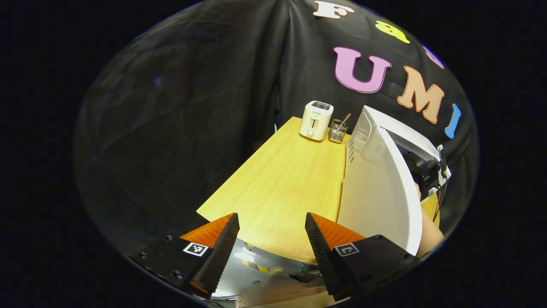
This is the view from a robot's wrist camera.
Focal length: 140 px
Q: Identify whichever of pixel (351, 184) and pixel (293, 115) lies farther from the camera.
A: Pixel (293, 115).
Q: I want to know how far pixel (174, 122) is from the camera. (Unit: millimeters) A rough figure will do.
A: 310 millimeters.
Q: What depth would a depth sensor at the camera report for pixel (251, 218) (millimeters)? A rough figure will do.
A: 304 millimeters.
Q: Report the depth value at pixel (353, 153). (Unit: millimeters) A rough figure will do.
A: 437 millimeters.
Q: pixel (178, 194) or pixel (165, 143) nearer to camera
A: Pixel (165, 143).
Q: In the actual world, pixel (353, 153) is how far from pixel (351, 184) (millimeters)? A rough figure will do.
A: 161 millimeters.
